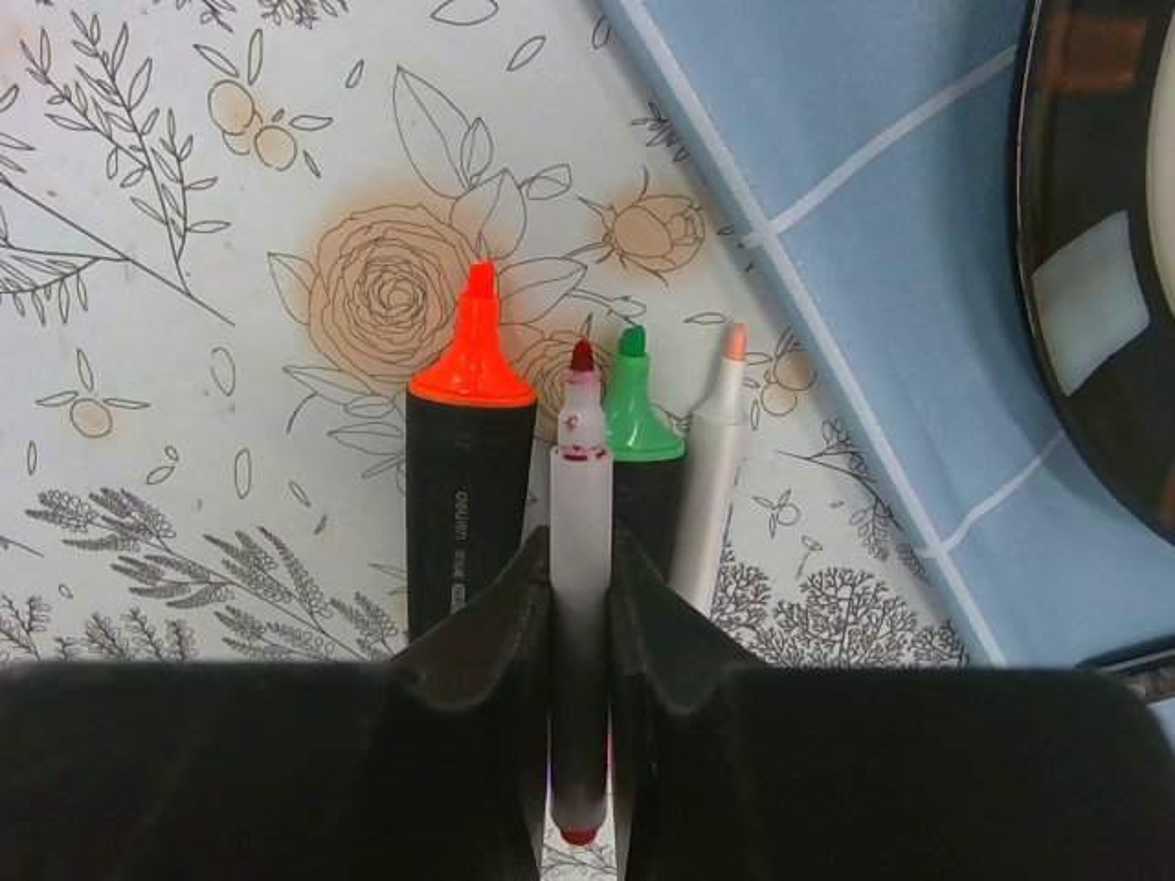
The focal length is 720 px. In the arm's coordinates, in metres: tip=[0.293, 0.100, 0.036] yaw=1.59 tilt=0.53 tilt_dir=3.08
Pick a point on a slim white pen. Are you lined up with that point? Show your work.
Slim white pen: pixel (581, 459)
Going straight down, the gripper lands at: (581, 541)
Offset right in the image ≈ 0.000 m
Offset up in the image ≈ 0.028 m
Image right, in the arm's axes = (cos(yaw), sin(yaw)) = (cos(1.59), sin(1.59)) = (-0.019, 1.000)
Image up, in the arm's axes = (-sin(yaw), cos(yaw)) = (-1.000, -0.019)
Move = offset right * image right + offset up * image up = 0.000 * (-0.019, 1.000) + 0.028 * (-1.000, -0.019) = (-0.028, -0.001) m
Target = tip + move = (0.293, 0.100) + (-0.028, -0.001) = (0.265, 0.099) m
Distance to move = sqrt((-0.028)^2 + (-0.001)^2) = 0.028 m
Lined up (within 0.02 m)? 0.028 >= 0.02, so no
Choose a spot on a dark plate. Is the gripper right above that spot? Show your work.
Dark plate: pixel (1095, 138)
Going straight down, the gripper lands at: (581, 541)
Offset right in the image ≈ 0.092 m
Offset up in the image ≈ 0.077 m
Image right, in the arm's axes = (cos(yaw), sin(yaw)) = (cos(1.59), sin(1.59)) = (-0.019, 1.000)
Image up, in the arm's axes = (-sin(yaw), cos(yaw)) = (-1.000, -0.019)
Move = offset right * image right + offset up * image up = 0.092 * (-0.019, 1.000) + 0.077 * (-1.000, -0.019) = (-0.079, 0.091) m
Target = tip + move = (0.293, 0.100) + (-0.079, 0.091) = (0.214, 0.191) m
Distance to move = sqrt((-0.079)^2 + 0.091^2) = 0.121 m
Lined up (within 0.02 m)? 0.121 >= 0.02, so no
